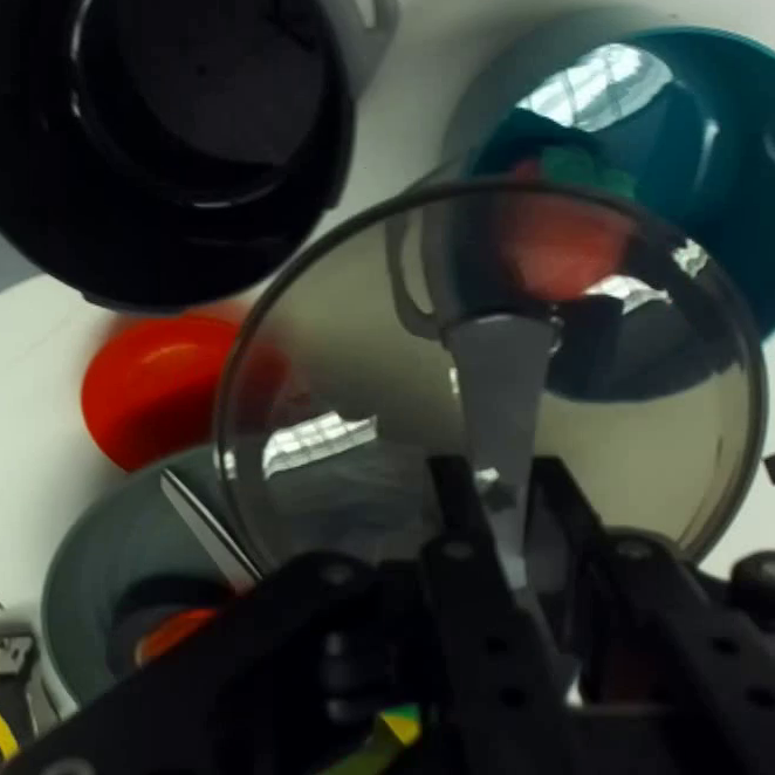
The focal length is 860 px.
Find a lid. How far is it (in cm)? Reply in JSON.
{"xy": [487, 260], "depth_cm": 16.5}
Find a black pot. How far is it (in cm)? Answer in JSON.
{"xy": [144, 108], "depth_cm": 31.1}
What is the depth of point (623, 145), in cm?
30.8
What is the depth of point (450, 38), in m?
0.303
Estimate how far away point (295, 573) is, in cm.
12.0
